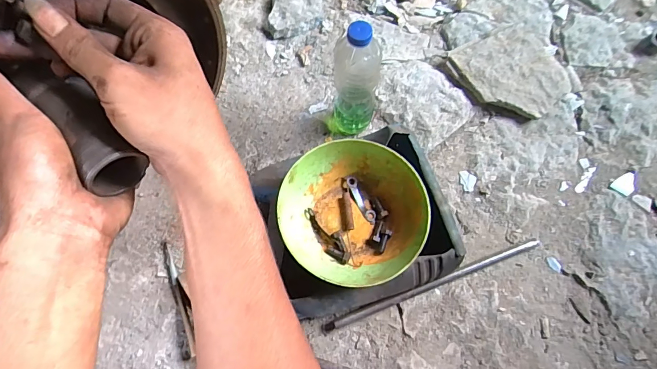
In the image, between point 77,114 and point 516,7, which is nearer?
point 77,114

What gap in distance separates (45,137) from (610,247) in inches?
27.76

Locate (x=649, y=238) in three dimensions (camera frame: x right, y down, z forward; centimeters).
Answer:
(49.1, 8.3, 58.9)

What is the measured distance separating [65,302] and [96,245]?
3.5 cm

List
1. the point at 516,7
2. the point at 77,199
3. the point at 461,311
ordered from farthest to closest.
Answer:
1. the point at 516,7
2. the point at 461,311
3. the point at 77,199

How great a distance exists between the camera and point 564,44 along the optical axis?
2.312 ft

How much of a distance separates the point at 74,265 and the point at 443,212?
435 millimetres

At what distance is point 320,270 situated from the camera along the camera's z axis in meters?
0.516

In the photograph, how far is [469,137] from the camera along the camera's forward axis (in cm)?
66.6

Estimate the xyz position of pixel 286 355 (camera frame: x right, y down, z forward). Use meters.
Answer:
(-0.026, 0.109, 0.247)

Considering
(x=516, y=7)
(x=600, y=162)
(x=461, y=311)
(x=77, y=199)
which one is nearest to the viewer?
(x=77, y=199)

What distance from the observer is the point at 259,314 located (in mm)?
243

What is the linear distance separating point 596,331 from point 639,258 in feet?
0.421

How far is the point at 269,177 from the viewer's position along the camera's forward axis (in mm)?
589

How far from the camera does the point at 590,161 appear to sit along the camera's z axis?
0.643 metres

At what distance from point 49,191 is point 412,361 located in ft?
1.622

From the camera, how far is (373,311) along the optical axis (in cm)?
56.7

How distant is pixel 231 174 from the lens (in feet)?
0.784

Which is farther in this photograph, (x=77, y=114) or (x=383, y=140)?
(x=383, y=140)

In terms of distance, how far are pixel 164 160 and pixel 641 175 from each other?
0.723m

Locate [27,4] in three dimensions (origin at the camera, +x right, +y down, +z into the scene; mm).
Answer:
(-165, -99, 213)

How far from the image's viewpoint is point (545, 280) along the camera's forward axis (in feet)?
1.939

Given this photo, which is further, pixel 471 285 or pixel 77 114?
pixel 471 285
